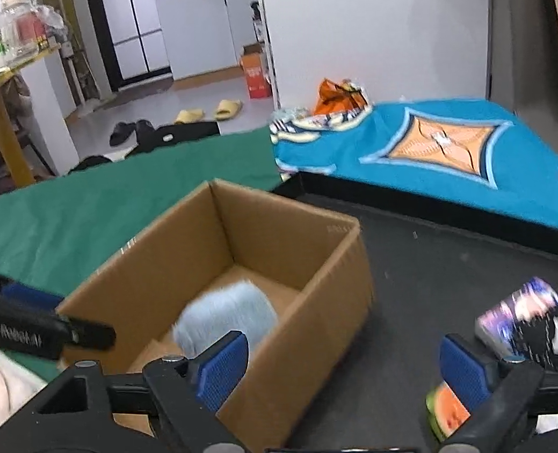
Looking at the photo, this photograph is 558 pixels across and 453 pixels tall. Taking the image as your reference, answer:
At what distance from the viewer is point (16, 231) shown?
61.1 centimetres

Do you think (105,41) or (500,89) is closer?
(500,89)

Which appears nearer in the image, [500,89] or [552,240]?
[552,240]

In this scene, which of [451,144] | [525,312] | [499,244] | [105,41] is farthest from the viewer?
[105,41]

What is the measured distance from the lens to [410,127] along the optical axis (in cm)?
58.5

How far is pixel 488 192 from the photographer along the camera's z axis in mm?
419

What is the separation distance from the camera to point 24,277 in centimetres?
49.3

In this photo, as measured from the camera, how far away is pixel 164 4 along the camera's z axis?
232.6 cm

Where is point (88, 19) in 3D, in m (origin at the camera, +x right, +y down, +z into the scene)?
(-1.649, -1.702, 2.740)

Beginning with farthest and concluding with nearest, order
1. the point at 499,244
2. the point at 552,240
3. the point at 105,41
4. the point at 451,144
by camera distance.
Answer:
the point at 105,41
the point at 451,144
the point at 499,244
the point at 552,240

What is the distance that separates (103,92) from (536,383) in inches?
141.02

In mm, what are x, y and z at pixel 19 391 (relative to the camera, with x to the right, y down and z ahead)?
(-219, 128, 257)

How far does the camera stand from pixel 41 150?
1.622 m

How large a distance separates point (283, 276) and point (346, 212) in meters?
0.127

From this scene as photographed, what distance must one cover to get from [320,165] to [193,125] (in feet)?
3.277

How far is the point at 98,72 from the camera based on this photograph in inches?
117.53

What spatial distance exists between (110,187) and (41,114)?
133.0 cm

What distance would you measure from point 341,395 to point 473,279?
155 mm

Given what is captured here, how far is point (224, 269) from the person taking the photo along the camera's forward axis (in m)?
0.378

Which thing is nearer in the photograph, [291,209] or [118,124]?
[291,209]

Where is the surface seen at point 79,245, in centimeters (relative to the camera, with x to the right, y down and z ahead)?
(-28.6, 2.3, 52.0)

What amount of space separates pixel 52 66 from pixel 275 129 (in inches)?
107.66

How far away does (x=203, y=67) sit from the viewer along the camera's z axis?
2.618 metres
